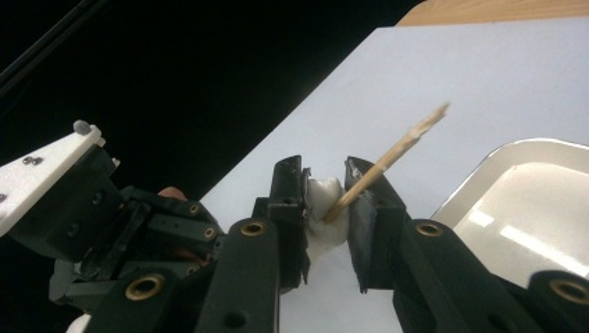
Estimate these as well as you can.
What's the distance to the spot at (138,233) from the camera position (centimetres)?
Roughly 18.3 centimetres
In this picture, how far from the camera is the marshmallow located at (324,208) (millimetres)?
Roughly 97 millimetres
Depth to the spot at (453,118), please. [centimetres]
Roughly 28.7 centimetres
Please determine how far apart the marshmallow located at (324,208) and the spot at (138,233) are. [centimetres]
Roughly 13.8 centimetres
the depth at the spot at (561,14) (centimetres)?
Roughly 31.5 centimetres
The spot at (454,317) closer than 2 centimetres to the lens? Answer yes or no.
No
